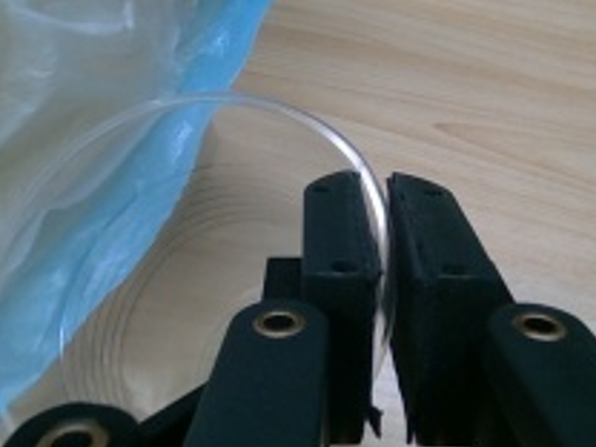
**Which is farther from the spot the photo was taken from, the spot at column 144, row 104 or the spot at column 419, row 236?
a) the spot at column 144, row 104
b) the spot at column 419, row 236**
a

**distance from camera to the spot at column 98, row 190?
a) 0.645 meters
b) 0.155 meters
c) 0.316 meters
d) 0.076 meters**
b

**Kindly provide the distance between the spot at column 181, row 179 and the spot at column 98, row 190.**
0.021 meters

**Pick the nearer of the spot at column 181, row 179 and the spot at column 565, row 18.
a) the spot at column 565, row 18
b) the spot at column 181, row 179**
b

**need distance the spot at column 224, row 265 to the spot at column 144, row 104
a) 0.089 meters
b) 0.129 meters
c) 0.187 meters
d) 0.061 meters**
a

